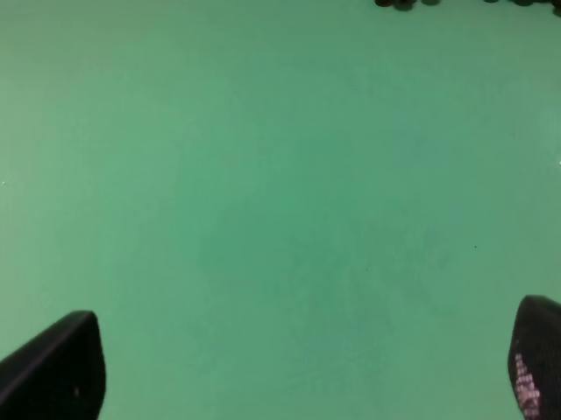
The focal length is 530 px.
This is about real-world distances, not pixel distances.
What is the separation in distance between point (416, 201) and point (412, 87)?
0.122 metres

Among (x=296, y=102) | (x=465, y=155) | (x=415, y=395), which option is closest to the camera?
(x=415, y=395)

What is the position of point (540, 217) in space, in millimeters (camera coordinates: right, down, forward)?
(192, 7, 397)

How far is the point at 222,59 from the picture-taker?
50.3cm

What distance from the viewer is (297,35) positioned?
1.695ft

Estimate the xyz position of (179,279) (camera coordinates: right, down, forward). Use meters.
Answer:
(-0.072, 0.052, 0.382)

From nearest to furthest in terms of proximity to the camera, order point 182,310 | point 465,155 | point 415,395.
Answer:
1. point 415,395
2. point 182,310
3. point 465,155

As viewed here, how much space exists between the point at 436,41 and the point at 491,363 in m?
0.303

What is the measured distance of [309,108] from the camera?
1.527 feet

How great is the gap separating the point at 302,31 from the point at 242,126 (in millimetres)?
130

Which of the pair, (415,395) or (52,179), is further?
(52,179)

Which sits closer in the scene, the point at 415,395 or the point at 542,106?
the point at 415,395

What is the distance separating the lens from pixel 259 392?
337 millimetres

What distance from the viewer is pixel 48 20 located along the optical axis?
54.2 cm

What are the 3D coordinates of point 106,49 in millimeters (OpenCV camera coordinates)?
(-166, -152, 516)

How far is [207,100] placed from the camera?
0.475 m

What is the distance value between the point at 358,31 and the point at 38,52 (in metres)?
0.309

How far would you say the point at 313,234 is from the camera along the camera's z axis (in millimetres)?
397

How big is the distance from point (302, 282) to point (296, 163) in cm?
10.6

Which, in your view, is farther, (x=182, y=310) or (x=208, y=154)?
(x=208, y=154)

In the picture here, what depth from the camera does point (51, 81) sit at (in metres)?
0.495

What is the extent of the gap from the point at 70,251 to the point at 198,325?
0.116m

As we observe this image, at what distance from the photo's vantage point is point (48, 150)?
1.482 ft
